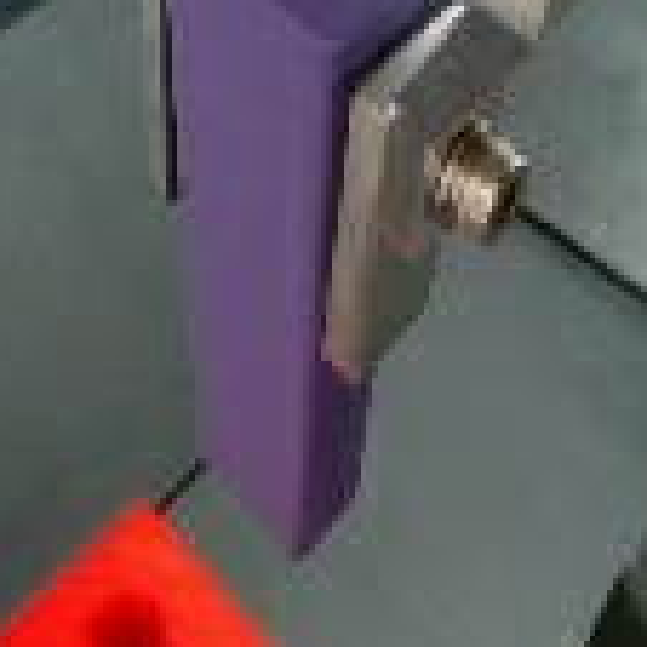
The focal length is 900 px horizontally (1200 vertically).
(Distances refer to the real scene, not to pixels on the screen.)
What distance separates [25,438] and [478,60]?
1.233 ft

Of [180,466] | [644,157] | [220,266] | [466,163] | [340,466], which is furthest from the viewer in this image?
[644,157]

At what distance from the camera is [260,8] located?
0.410 ft

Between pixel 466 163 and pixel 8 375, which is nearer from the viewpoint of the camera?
pixel 466 163

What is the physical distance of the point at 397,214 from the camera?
0.124 metres

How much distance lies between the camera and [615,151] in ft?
2.096

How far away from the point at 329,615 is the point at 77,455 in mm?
148

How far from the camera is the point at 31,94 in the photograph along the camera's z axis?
0.458 metres

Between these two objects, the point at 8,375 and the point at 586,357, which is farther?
the point at 586,357

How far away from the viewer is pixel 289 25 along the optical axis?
0.123 m

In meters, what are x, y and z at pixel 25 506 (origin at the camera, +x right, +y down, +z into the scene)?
(-0.152, 0.070, 0.442)

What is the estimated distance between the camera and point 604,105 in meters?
0.645

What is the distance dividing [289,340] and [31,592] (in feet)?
1.092

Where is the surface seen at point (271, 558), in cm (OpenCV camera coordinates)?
(-2.9, 9.7, 48.8)

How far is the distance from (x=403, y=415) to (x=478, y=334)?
76mm

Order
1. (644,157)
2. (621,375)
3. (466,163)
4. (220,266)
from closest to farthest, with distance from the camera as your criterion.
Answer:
(466,163), (220,266), (621,375), (644,157)

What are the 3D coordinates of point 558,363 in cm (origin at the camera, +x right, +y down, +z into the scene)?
(14.8, 2.0, 59.1)

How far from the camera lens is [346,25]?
0.121 meters

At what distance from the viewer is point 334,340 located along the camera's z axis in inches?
5.81

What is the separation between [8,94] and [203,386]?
12.39 inches

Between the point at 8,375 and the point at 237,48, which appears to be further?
the point at 8,375

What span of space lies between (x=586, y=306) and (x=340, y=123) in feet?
1.718

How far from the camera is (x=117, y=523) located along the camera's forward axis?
1.558 feet
